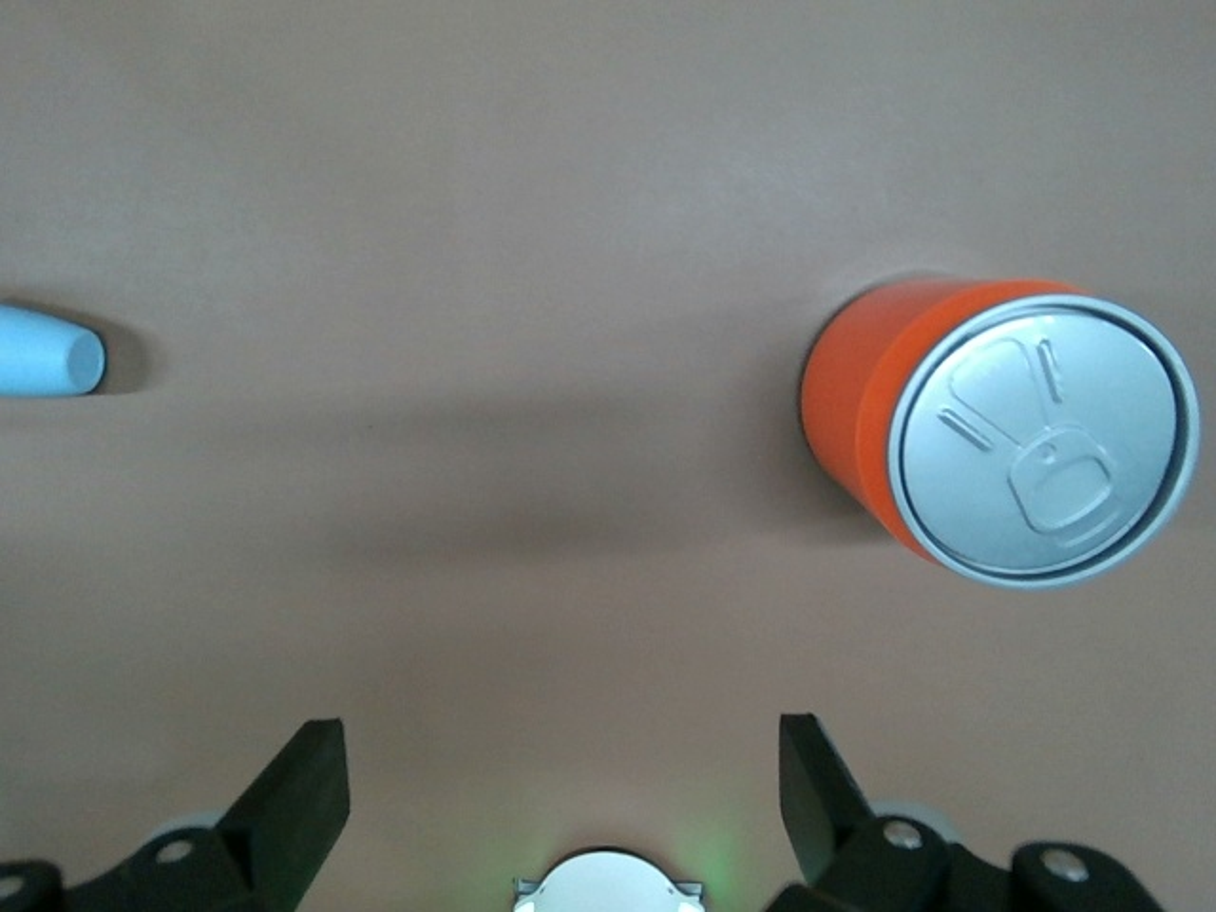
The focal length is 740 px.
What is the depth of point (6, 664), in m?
0.70
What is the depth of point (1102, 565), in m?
0.42
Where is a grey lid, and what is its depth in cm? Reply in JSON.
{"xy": [1045, 432], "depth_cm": 39.9}
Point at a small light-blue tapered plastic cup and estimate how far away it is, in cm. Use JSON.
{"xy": [52, 356], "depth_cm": 56.8}
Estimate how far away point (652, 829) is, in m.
0.71
